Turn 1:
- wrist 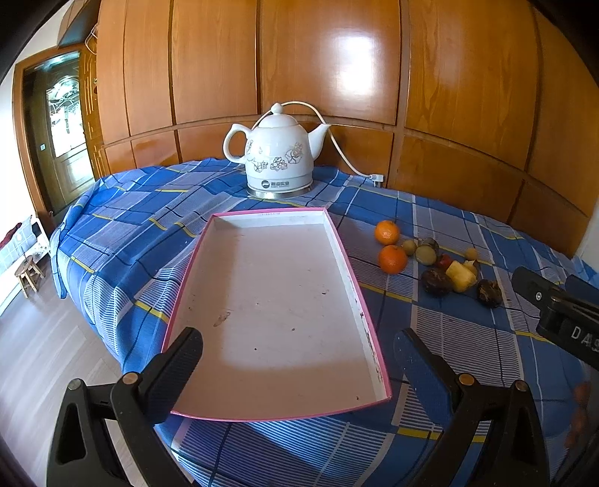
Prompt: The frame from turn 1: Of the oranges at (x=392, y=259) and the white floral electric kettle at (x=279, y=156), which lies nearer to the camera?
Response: The oranges

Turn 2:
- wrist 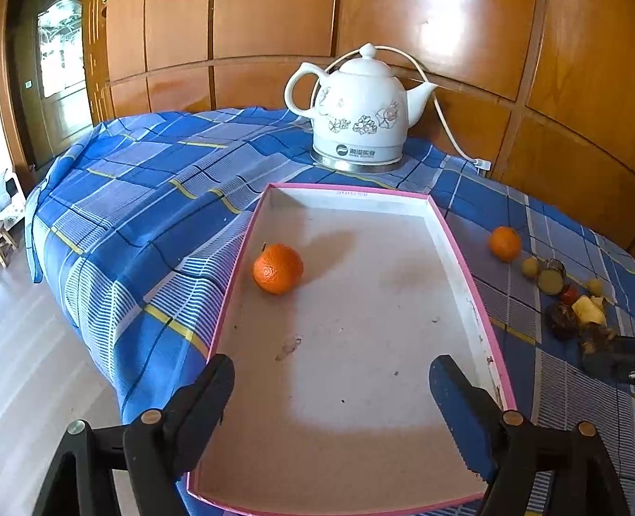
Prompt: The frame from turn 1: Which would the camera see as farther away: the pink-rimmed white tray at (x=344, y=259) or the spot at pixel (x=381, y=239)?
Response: The spot at pixel (x=381, y=239)

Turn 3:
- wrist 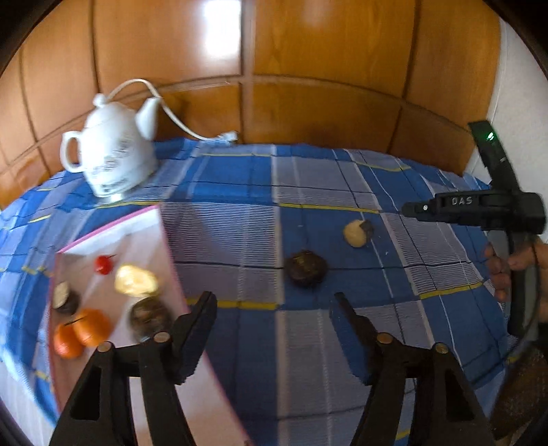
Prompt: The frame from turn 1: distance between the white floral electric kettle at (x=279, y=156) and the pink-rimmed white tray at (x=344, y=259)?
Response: About 26.3 cm

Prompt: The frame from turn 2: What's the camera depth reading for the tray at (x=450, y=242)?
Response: About 25.4 cm

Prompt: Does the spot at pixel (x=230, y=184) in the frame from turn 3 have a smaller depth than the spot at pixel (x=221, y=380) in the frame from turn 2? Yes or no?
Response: No

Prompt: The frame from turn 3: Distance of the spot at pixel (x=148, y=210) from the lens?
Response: About 24.4 cm

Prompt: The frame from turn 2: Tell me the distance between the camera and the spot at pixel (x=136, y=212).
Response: About 30.8 cm

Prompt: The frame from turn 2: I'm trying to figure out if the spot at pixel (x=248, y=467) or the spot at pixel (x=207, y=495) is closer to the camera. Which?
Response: The spot at pixel (x=207, y=495)

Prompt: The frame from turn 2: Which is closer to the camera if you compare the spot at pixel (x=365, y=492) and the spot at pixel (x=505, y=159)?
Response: The spot at pixel (x=365, y=492)

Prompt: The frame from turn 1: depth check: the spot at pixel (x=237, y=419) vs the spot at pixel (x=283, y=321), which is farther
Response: The spot at pixel (x=283, y=321)

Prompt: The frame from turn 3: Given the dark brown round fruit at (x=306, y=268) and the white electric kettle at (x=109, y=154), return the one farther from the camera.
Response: The white electric kettle

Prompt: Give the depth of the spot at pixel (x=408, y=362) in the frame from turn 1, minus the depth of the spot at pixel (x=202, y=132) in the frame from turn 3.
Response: -35.3 cm

